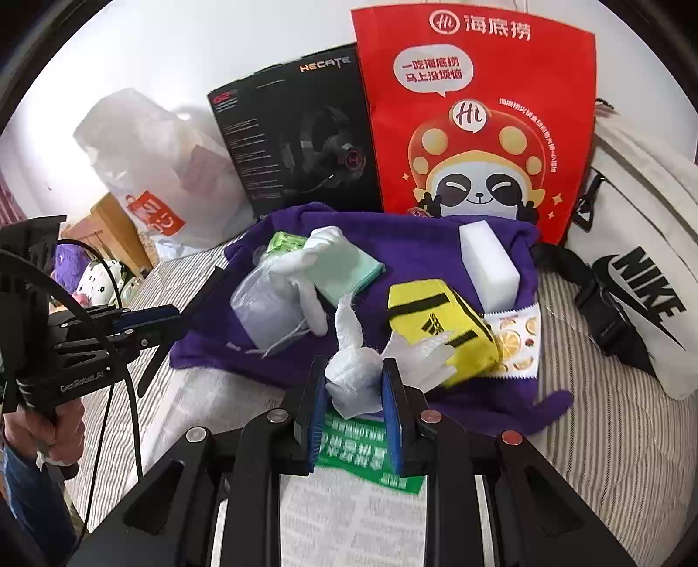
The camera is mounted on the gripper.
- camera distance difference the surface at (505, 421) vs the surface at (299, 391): 2.0 inches
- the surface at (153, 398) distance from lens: 9.5 inches
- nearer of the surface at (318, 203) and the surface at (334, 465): The surface at (334, 465)
